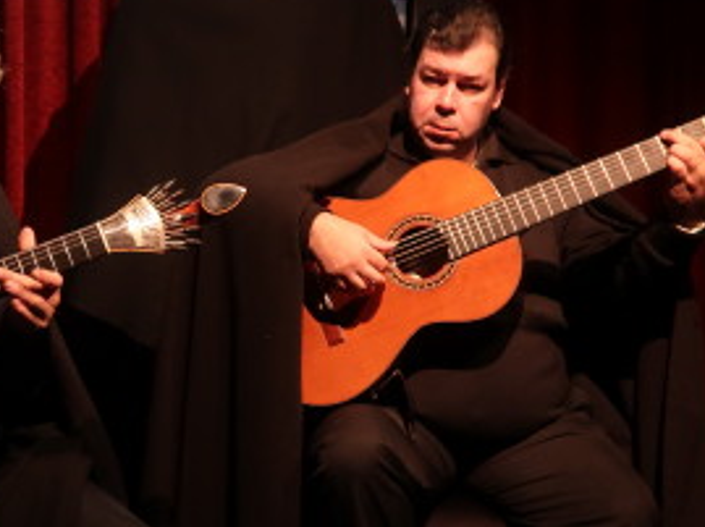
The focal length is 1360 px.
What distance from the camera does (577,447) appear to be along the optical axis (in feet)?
8.72

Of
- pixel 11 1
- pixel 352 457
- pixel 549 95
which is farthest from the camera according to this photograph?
pixel 549 95

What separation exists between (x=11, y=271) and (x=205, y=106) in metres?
0.88

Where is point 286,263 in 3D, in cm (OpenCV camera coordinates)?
(-12, 0, 255)

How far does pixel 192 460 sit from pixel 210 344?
0.23 m

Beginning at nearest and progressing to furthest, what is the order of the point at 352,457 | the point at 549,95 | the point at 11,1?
1. the point at 352,457
2. the point at 11,1
3. the point at 549,95

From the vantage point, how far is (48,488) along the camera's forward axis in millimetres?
2208

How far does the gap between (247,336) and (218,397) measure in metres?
0.14

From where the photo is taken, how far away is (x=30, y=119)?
322 cm

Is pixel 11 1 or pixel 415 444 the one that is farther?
pixel 11 1

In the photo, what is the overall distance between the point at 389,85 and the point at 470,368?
0.77 m

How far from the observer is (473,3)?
9.04 feet

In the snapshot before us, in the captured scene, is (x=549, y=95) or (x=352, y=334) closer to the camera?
(x=352, y=334)

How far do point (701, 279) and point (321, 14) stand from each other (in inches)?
65.2

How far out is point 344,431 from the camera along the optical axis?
253 centimetres

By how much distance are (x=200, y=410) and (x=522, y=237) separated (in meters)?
0.74

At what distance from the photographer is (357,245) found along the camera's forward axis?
8.38ft

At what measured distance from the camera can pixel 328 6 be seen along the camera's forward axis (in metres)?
3.04

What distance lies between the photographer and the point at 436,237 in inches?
102

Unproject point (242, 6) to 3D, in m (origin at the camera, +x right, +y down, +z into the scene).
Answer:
(-0.24, -0.56, 2.94)

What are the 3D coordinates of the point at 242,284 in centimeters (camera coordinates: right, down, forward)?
(-21, 4, 258)

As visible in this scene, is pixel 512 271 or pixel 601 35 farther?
pixel 601 35

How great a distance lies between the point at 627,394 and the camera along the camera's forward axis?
2811 mm
